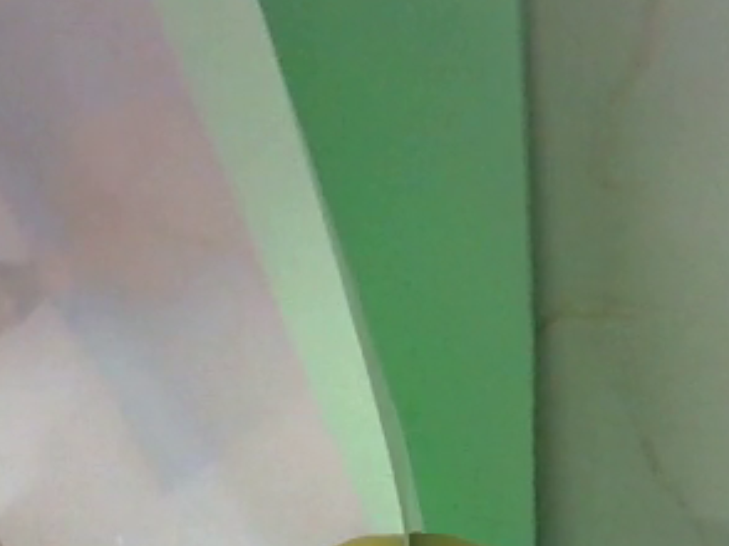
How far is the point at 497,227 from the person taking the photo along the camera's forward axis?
11.5 centimetres

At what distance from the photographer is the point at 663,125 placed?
0.091 m

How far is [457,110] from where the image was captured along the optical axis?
0.111 m

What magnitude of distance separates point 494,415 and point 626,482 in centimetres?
2.0

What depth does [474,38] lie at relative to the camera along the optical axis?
103mm

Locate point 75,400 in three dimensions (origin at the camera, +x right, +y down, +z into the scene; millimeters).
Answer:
(-95, 42, 325)

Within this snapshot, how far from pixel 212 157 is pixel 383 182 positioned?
0.049 metres

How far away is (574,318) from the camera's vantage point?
114mm

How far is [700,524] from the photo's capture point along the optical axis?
0.374ft

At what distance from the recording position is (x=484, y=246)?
0.387 feet

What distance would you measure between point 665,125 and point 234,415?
145 millimetres

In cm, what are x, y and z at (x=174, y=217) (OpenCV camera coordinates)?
(-3.7, -1.1, 19.2)

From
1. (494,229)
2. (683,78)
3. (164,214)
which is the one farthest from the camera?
(164,214)

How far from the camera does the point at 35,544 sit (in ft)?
1.874

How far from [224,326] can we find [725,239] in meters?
0.123

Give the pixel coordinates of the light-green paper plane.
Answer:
(427, 137)

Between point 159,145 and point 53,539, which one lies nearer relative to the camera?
point 159,145

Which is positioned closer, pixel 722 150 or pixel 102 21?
pixel 722 150
